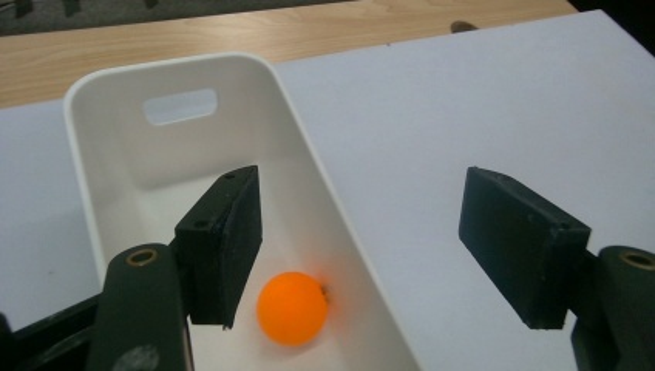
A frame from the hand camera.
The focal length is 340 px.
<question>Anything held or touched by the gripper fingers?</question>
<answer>The gripper isn't holding anything, and there's just empty space between its fingers.</answer>
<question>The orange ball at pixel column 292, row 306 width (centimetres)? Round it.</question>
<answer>4 cm</answer>
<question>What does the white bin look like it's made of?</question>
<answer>It looks like smooth molded plastic.</answer>
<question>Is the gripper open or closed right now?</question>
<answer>Open</answer>
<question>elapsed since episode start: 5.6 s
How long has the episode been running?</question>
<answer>5.6 s</answer>
